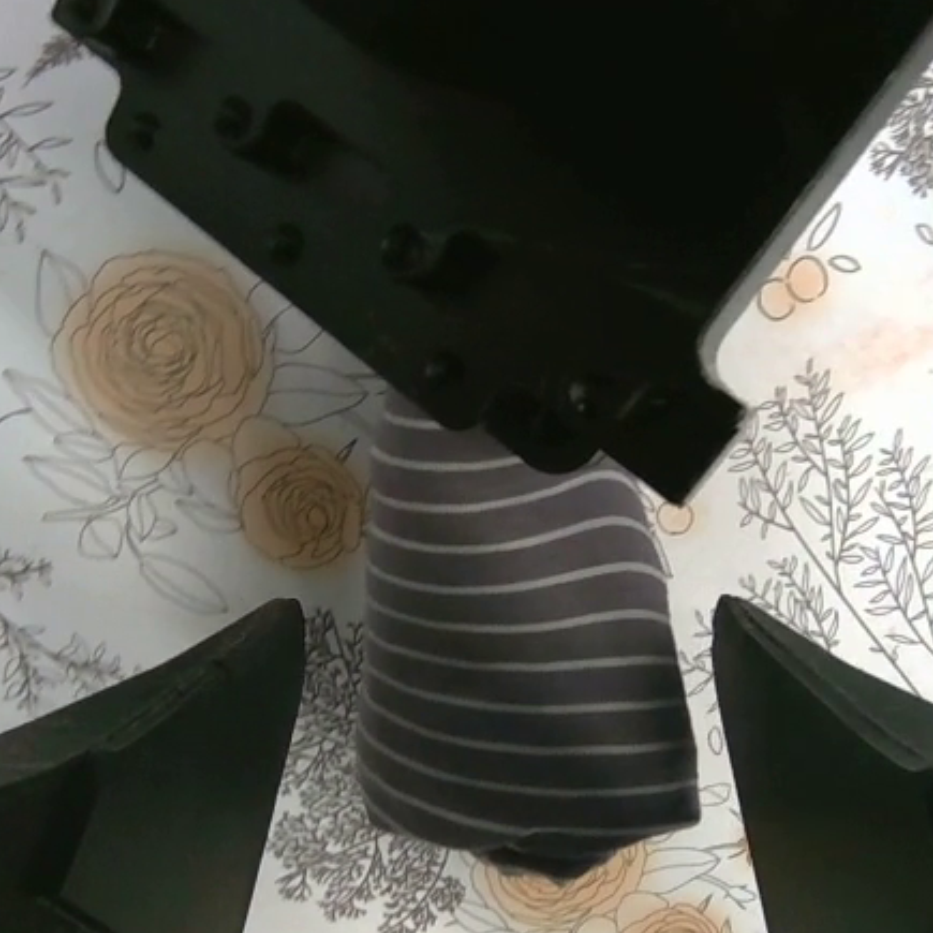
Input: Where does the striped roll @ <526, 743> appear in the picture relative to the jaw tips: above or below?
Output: Below.
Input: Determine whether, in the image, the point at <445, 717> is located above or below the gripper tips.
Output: Below.
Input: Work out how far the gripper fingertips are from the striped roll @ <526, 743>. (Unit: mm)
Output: 27 millimeters.
